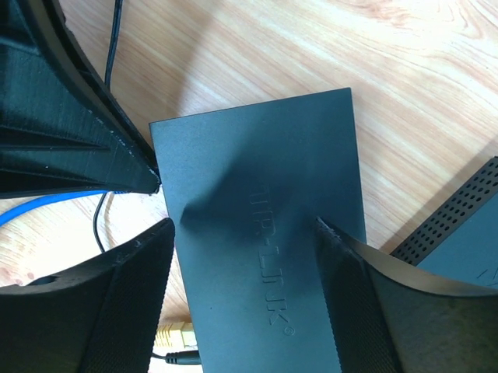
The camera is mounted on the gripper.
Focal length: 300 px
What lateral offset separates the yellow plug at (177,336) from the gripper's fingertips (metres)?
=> 0.041 left
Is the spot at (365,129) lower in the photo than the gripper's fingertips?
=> no
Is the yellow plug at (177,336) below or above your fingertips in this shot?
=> below
